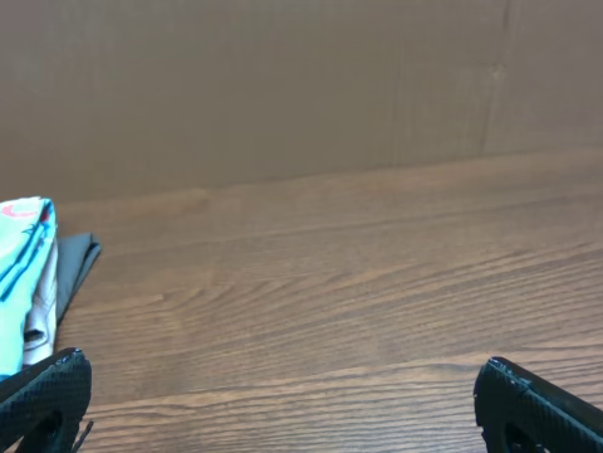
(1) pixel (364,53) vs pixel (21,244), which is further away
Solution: pixel (364,53)
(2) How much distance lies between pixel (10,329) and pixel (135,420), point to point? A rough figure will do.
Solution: 4 in
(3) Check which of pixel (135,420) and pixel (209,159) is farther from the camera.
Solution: pixel (209,159)
